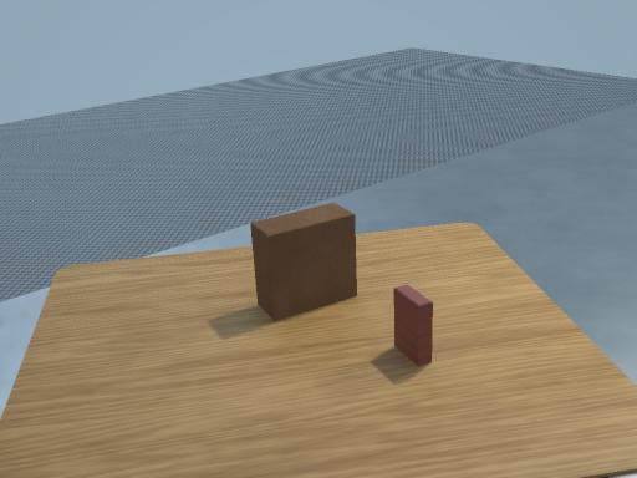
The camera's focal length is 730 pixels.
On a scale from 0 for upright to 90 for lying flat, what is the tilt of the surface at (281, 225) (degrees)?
88

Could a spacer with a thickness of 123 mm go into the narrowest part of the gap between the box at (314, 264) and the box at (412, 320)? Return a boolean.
False

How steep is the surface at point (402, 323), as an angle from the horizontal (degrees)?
90

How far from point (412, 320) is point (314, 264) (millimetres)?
111

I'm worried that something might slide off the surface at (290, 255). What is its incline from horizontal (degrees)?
90

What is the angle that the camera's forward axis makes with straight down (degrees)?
67

